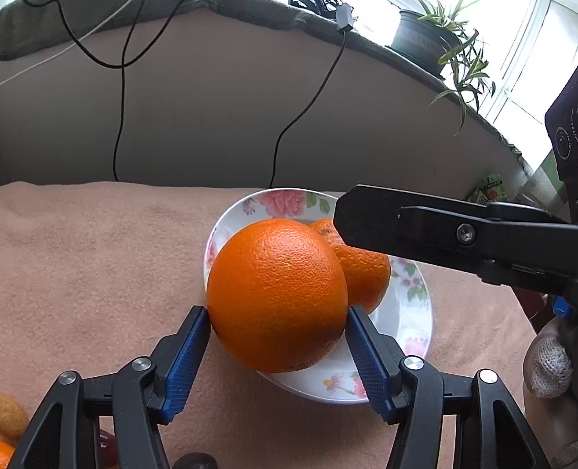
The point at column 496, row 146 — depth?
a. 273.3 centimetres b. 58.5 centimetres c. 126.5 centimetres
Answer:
b
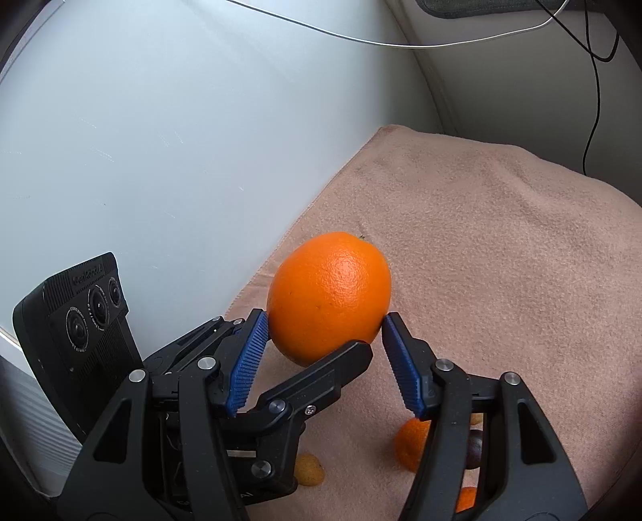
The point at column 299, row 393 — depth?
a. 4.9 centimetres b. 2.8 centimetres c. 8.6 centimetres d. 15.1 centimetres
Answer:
c
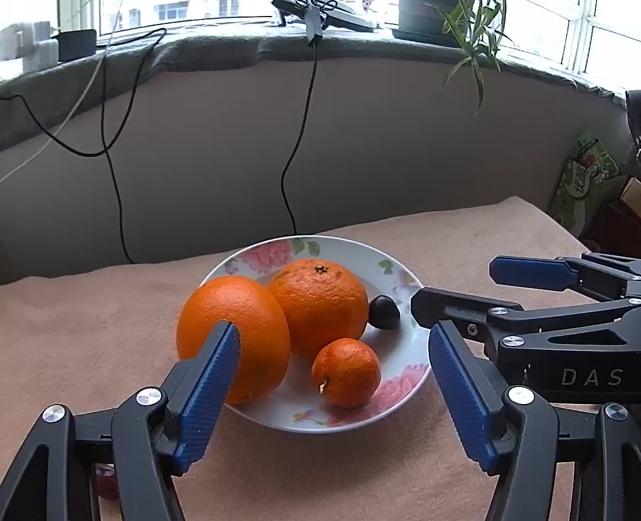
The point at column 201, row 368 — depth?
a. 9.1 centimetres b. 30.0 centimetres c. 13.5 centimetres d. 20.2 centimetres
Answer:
a
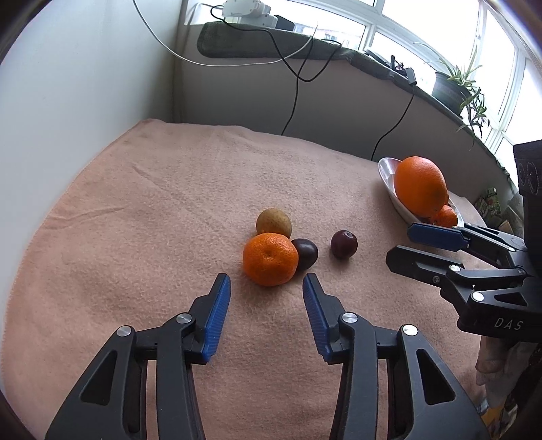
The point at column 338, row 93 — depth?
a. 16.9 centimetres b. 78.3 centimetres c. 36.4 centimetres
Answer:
c
